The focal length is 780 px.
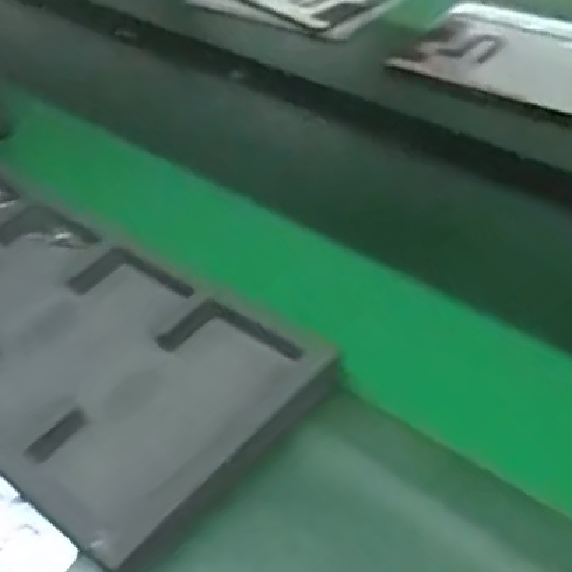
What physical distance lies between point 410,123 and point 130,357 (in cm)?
44.2

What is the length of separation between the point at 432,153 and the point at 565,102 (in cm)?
15.4

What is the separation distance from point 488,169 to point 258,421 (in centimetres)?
44.3

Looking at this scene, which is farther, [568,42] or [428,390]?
[568,42]

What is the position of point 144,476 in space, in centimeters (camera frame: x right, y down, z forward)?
(-9.7, 13.2, 53.3)

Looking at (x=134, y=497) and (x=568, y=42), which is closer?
(x=134, y=497)

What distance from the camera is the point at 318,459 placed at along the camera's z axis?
0.51 meters

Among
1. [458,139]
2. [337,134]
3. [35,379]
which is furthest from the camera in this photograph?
[337,134]

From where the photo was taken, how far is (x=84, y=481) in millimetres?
542

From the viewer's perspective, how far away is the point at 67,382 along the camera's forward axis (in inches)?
24.38

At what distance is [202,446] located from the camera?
0.54 meters

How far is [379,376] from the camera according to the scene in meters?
0.65

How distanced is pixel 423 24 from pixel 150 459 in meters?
0.73

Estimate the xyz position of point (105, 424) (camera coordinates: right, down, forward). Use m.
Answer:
(-0.134, 0.105, 0.586)

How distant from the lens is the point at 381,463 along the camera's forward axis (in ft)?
1.66

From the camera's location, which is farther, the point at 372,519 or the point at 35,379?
the point at 35,379

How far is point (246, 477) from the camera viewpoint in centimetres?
51.0

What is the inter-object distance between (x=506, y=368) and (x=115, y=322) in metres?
0.32

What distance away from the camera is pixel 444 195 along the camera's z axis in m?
0.87

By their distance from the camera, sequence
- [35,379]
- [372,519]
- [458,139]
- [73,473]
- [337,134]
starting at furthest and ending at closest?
[337,134] → [458,139] → [35,379] → [73,473] → [372,519]

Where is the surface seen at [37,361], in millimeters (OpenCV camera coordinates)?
(-199, 62, 640)

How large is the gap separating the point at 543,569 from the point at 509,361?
0.20 metres

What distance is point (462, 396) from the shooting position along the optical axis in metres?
0.62
